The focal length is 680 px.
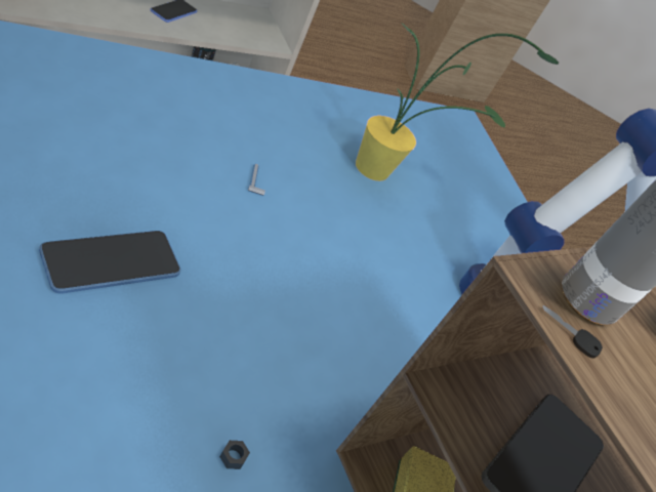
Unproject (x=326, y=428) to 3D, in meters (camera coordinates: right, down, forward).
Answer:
(-0.002, 0.211, 0.787)

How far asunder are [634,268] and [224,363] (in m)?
0.472

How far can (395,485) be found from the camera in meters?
0.758

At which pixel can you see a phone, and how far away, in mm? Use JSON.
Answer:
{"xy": [108, 260], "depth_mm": 821}

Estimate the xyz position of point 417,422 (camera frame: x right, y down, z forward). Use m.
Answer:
(0.105, 0.206, 0.796)

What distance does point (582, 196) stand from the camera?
35.30 inches

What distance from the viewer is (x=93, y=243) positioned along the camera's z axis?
32.70 inches

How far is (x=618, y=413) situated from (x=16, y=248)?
658 mm

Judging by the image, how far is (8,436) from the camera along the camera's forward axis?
649 mm

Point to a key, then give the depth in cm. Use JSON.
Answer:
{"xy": [579, 336], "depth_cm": 51.5}

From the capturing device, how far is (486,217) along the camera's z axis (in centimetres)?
120.2

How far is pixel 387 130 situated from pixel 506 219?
26.6cm

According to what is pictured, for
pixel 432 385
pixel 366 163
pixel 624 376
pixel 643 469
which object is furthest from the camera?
pixel 366 163

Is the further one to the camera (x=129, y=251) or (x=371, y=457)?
(x=129, y=251)

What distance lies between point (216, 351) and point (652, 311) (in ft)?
1.536

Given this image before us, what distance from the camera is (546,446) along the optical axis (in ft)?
2.131

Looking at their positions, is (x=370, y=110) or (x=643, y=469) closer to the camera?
(x=643, y=469)

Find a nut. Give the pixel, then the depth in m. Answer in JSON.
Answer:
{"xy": [230, 459], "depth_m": 0.702}

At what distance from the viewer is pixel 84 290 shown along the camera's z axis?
2.593ft

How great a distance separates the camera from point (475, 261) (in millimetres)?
1104
